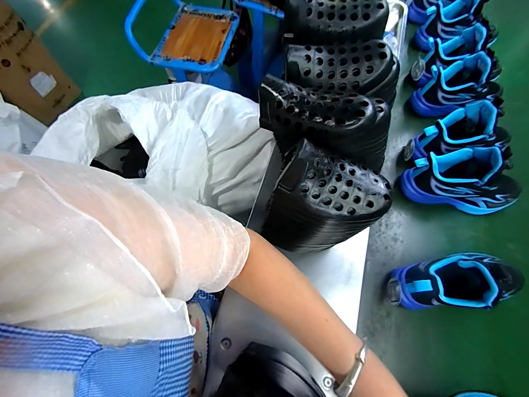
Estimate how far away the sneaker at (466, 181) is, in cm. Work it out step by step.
Edges: (400, 188), (517, 183)
Actual size across the line of sight ≈ 23.6 cm
Size in pixels = sqrt((517 - 400)^2 + (188 - 183)^2) = 117 px
Focal length ≈ 250 px
Distance = focal length * actual size / size in pixels = 250 * 23.6 / 117 = 50.4 cm
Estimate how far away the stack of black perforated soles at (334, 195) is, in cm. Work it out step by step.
Edges: (286, 154), (391, 203)
Actual size across the line of sight ≈ 17.5 cm
Size in pixels = sqrt((391 - 286)^2 + (203 - 154)^2) = 116 px
Distance = focal length * actual size / size in pixels = 250 * 17.5 / 116 = 37.7 cm
